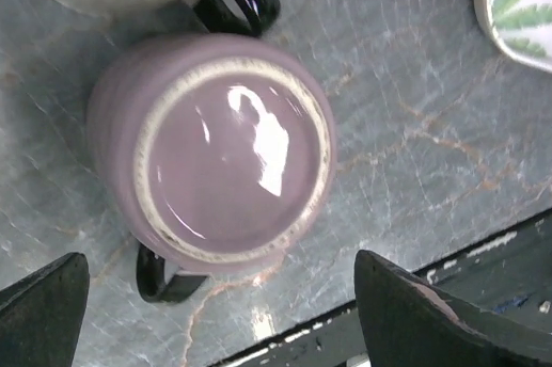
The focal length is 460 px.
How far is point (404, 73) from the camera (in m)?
0.27
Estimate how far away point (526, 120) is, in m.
0.31
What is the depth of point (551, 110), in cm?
31.5
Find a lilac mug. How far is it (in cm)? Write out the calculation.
Pixel: (209, 123)
Opposite edges: (110, 189), (330, 111)
Apparent size = √((330 - 110)² + (189 - 111)²) = 233 px
Real size ≈ 8.0 cm
Depth = focal length · real size / apparent size = 460 · 8.0 / 233 = 15.8 cm
